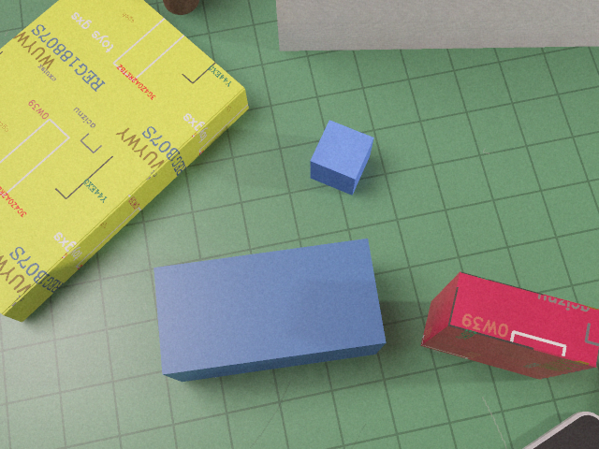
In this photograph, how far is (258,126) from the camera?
454 mm

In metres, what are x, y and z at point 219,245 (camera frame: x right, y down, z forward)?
(-0.050, 0.013, 0.431)

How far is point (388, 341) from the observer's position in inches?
16.25

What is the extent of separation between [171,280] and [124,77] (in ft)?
0.482

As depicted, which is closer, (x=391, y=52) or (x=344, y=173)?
(x=344, y=173)

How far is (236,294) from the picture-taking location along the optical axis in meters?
0.364

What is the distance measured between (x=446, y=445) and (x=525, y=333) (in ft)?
0.338

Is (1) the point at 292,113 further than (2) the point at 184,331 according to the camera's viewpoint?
Yes

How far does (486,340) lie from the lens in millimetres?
340

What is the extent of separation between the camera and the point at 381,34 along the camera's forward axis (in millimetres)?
451

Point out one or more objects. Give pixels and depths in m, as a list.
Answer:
- box (512,327): 0.330 m

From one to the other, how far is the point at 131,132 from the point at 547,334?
266mm

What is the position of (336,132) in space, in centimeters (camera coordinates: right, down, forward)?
(2.3, -5.7, 42.0)

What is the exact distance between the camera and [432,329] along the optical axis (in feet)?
1.242

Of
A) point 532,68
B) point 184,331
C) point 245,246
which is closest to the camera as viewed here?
point 184,331

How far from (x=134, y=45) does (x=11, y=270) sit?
6.32 inches

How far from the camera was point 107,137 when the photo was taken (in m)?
0.422

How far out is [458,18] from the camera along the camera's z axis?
435mm
